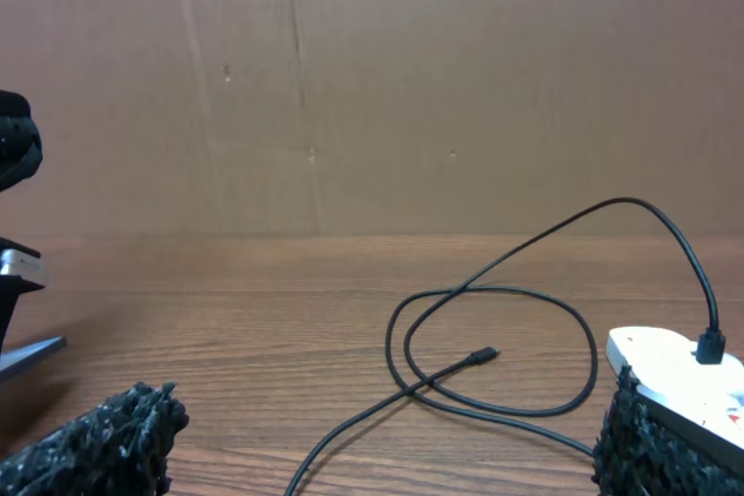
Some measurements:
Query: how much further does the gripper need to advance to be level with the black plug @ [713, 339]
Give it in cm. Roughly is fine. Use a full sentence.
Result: The forward offset of the black plug @ [713, 339] from the gripper's fingertips along the approach axis is 16 centimetres.
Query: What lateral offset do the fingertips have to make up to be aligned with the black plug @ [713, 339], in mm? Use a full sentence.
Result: To line the gripper up with the black plug @ [713, 339], it needs to move 202 millimetres to the right.
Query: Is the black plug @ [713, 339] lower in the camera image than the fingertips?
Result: No.
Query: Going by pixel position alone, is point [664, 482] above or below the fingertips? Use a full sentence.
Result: In the photo, point [664, 482] is below the fingertips.
